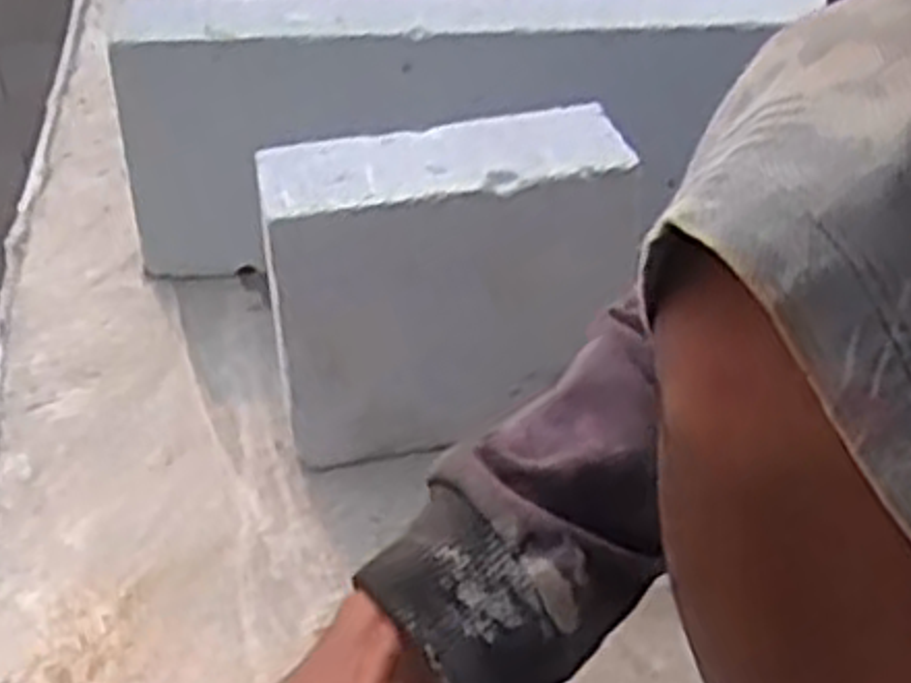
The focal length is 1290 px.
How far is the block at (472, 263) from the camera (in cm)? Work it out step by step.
Opposite edges: (269, 299), (636, 249)
True size: about 23.1 cm
Size in pixels = sqrt((636 - 269)^2 + (299 - 249)^2) = 370 px
Distance from the camera = focal length * true size / size in pixels = 1290 * 23.1 / 370 = 80.5 cm
